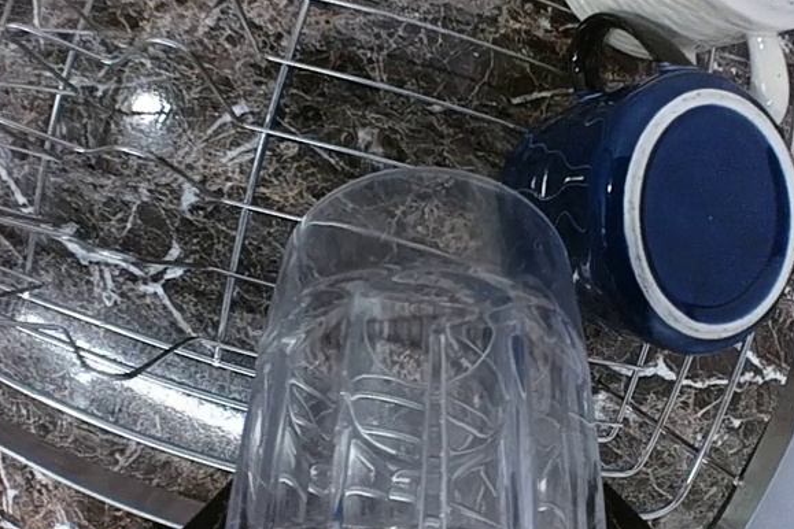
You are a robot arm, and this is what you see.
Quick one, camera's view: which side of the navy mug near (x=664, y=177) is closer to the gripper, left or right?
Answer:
left
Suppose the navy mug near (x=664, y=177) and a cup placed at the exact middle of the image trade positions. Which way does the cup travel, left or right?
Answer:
right
